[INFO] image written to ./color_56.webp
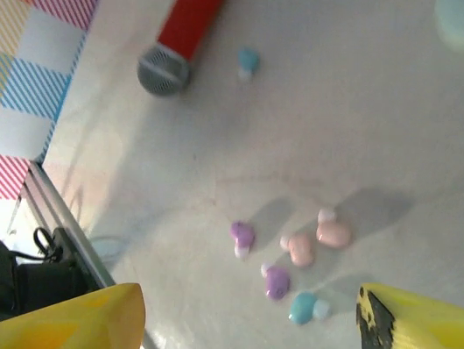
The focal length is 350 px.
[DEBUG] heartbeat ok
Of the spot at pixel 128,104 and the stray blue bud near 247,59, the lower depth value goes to the stray blue bud near 247,59.
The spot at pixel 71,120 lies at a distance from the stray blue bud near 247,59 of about 0.381 metres.
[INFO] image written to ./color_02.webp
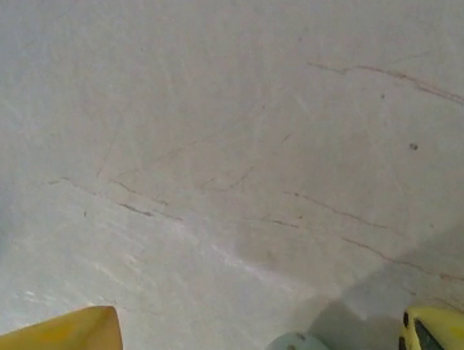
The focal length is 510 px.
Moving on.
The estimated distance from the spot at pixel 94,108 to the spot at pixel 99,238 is 0.032 metres.
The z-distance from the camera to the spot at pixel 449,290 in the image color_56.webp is 0.175 metres.
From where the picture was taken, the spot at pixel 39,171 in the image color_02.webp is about 0.133 metres away.
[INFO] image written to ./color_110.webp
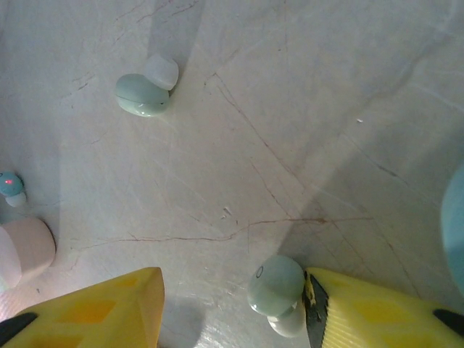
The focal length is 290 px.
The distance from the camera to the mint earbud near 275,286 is 0.087 metres.
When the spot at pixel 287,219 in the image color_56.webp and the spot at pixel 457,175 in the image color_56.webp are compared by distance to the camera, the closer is the spot at pixel 457,175 in the image color_56.webp.
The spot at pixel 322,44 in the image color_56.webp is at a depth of 0.254 metres.
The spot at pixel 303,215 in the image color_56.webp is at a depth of 0.242 metres.
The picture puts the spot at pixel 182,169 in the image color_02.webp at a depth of 0.111 metres.
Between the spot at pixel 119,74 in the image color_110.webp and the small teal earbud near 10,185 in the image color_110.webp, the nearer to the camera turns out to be the spot at pixel 119,74 in the image color_110.webp.
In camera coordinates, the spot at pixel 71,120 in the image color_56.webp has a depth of 0.560 metres.
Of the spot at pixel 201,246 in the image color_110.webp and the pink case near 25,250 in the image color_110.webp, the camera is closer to the spot at pixel 201,246 in the image color_110.webp.
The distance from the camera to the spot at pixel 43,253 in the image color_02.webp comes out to 0.140 metres.
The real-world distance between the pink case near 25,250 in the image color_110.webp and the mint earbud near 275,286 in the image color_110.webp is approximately 0.179 metres.
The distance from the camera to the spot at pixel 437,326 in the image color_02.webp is 0.081 metres.
